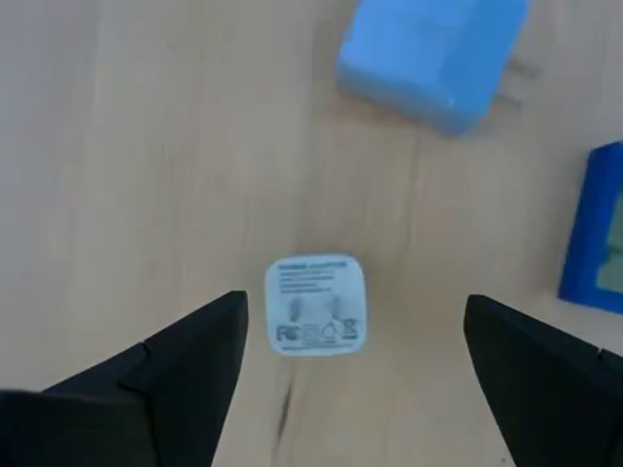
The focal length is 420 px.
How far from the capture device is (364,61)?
14.7 centimetres

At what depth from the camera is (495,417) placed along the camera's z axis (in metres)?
0.090

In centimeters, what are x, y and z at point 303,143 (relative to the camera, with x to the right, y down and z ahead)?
(-0.4, -3.8, 17.6)

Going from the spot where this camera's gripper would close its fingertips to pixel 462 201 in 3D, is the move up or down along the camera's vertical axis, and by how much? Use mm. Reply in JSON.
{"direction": "up", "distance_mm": 33}

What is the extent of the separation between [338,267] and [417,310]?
0.177ft

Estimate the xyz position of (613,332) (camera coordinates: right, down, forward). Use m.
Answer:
(0.123, 0.041, 0.168)

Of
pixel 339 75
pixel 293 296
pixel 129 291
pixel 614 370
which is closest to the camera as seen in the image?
pixel 614 370

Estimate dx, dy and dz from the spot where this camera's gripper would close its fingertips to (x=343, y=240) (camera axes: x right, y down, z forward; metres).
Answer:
(0.002, -0.017, 0.066)

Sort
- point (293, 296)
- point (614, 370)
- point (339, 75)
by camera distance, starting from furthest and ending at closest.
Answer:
point (339, 75), point (293, 296), point (614, 370)

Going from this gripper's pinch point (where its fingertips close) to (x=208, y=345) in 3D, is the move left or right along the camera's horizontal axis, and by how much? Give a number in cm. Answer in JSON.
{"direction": "left", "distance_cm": 3.0}

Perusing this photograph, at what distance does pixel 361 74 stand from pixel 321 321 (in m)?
0.088

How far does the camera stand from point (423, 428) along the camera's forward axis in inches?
6.78

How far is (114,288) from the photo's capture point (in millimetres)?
180

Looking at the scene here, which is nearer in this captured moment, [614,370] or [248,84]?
[614,370]

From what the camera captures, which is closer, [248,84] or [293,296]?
[293,296]

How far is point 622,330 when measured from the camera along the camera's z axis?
0.551 feet

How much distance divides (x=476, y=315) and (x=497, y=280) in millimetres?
82

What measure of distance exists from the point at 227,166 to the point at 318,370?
0.307 feet

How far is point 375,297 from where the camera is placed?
0.570 ft

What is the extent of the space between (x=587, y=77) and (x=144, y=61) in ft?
0.606

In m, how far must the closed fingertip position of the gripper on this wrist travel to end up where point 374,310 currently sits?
0.067

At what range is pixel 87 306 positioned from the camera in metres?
0.181

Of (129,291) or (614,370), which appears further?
(129,291)

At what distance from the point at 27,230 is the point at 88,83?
6.9 cm

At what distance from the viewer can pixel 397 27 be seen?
146 millimetres

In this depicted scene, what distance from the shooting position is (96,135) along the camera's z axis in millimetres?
181

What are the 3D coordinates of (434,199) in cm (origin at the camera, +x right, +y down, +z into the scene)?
(5.0, -1.4, 17.3)
